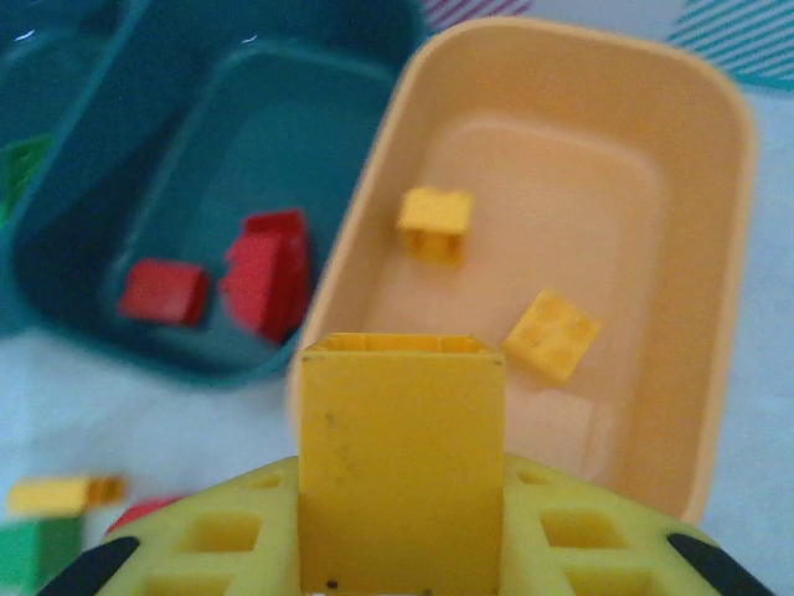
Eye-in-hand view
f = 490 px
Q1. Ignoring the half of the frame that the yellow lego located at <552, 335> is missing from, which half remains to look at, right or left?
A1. right

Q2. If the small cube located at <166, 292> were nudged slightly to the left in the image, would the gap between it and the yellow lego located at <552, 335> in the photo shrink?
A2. no

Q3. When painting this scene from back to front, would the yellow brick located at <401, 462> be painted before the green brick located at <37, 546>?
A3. no

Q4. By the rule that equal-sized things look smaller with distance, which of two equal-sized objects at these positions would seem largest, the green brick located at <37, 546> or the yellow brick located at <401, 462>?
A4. the yellow brick

